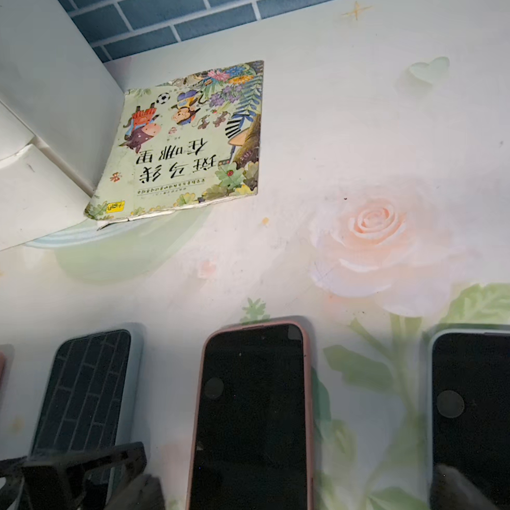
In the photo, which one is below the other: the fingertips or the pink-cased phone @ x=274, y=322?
The fingertips
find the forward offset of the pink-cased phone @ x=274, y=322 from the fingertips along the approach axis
~13.7cm
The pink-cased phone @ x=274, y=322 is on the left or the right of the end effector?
Left
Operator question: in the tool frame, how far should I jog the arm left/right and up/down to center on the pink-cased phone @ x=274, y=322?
1.0cm left and 3.8cm down
